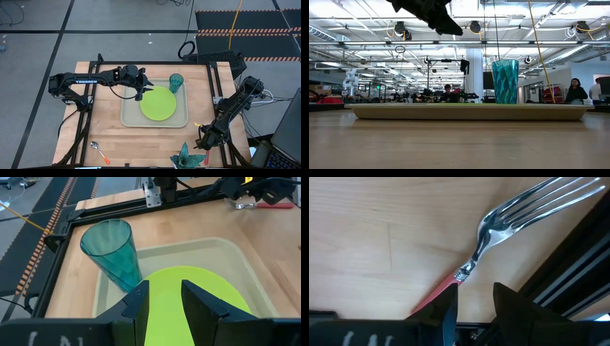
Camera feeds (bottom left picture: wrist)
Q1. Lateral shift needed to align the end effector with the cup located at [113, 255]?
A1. left by 2.8 inches

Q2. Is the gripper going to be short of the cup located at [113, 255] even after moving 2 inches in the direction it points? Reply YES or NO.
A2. YES

